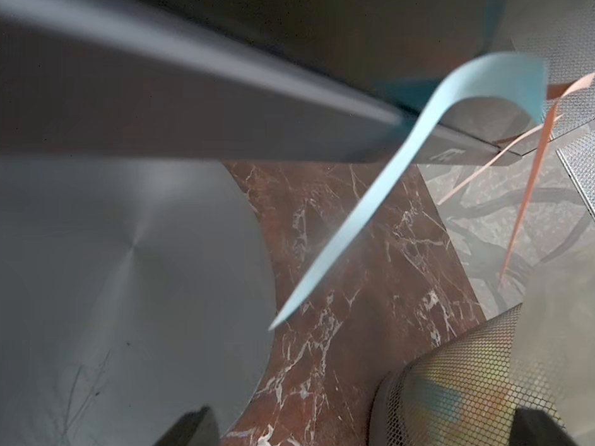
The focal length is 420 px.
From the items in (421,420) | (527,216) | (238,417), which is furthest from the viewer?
(527,216)

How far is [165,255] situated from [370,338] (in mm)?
209

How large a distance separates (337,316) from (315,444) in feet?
0.328

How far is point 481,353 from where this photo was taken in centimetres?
29.4

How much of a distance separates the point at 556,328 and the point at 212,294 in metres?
0.206

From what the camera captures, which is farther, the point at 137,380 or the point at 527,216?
the point at 527,216

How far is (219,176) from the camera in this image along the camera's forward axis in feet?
0.994

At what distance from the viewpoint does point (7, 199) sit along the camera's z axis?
200 mm

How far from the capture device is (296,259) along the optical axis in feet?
1.158

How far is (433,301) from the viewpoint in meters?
0.528

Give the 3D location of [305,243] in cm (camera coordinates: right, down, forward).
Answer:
(1.0, 1.6, 37.2)

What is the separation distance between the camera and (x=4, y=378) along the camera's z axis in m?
0.175

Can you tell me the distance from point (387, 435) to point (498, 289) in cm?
47.9

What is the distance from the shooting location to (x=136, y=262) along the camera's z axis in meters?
0.231

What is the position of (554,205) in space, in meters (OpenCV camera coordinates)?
(0.431, -0.027, 0.652)

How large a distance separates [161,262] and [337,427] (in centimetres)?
16.4

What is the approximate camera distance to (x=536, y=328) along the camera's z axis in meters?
0.256

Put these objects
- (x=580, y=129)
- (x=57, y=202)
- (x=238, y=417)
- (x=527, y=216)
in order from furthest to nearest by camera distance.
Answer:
(x=527, y=216) → (x=580, y=129) → (x=238, y=417) → (x=57, y=202)

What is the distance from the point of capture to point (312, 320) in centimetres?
33.6

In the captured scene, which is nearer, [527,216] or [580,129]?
[580,129]

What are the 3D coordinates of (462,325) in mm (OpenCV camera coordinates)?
(227, 130, 560)

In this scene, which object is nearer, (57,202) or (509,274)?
(57,202)

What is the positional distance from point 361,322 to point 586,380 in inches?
7.81
